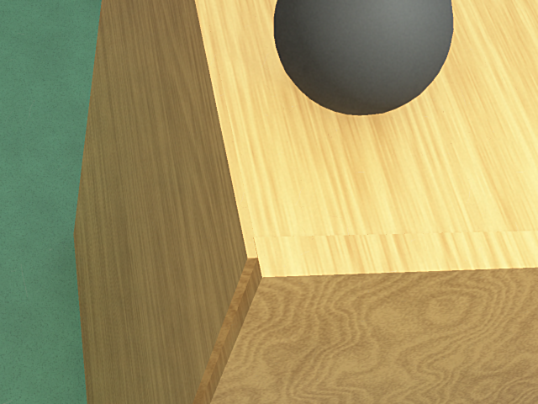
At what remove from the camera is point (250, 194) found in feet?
1.10

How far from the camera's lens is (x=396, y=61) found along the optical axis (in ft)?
1.07

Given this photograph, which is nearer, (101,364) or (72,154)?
(101,364)

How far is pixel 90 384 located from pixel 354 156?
0.49m

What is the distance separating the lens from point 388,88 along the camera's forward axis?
333mm

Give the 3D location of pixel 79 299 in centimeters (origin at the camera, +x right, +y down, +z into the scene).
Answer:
(-17.3, 8.9, 86.1)

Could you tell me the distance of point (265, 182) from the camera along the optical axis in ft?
1.11

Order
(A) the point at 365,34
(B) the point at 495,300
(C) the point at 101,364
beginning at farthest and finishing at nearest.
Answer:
(C) the point at 101,364 > (B) the point at 495,300 > (A) the point at 365,34

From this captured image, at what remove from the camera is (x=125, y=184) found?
0.58 m

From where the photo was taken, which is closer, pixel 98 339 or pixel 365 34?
pixel 365 34

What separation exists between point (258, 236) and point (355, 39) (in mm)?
75

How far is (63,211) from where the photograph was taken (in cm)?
92.3

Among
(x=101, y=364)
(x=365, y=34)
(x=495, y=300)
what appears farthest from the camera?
(x=101, y=364)

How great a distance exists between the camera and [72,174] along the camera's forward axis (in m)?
0.95

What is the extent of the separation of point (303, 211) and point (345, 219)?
0.02 metres

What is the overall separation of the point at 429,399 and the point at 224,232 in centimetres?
14.3

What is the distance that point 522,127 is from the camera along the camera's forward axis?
0.39m

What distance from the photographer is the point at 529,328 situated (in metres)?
0.39

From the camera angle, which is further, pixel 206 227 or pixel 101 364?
pixel 101 364

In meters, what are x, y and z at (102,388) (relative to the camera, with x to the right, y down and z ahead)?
(-0.125, 0.139, 0.706)

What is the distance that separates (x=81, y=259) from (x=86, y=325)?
62 mm

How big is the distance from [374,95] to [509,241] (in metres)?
0.07

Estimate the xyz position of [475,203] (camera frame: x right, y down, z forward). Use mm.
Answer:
(78, 0, 357)
